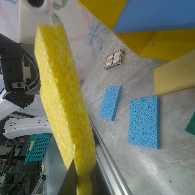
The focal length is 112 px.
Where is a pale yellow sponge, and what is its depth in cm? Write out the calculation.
Pixel: (187, 69)
Opposite edges: (182, 55), (190, 87)
Size in the image = √((190 − 182)² + (87 − 55)²) = 33 px
True size ≈ 7.1 cm
Depth = focal length × true size ÷ size in the image = 112 × 7.1 ÷ 33 = 24.1 cm
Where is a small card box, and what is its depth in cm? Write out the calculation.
Pixel: (114, 59)
Opposite edges: (105, 62), (124, 55)
Size in the image = √((124 − 105)² + (62 − 55)²) = 20 px
True size ≈ 9.0 cm
Depth = focal length × true size ÷ size in the image = 112 × 9.0 ÷ 20 = 50.4 cm
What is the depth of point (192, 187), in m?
0.20
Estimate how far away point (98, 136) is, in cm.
44.4
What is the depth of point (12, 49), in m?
0.15
